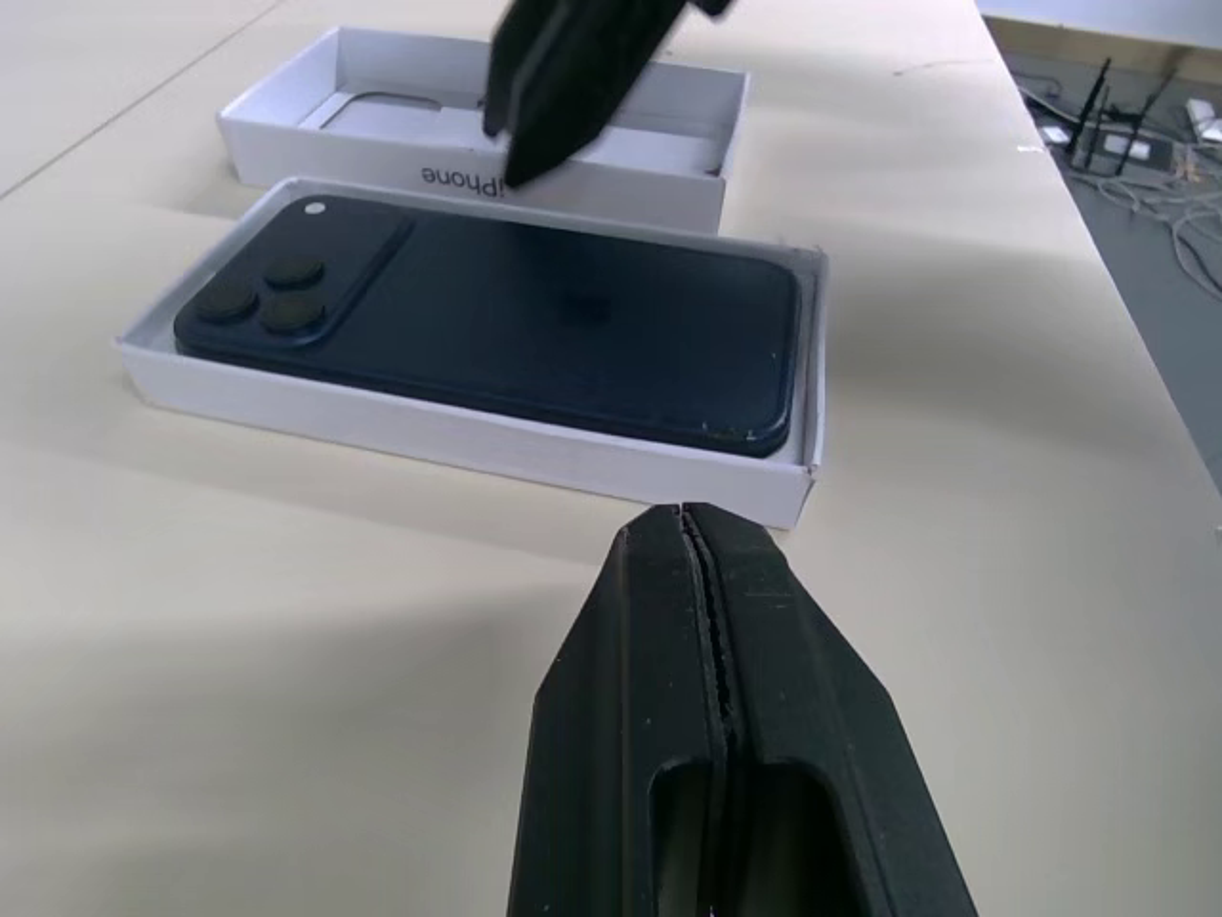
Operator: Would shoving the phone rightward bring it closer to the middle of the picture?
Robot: Yes
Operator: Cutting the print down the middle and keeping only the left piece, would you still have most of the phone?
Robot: Yes
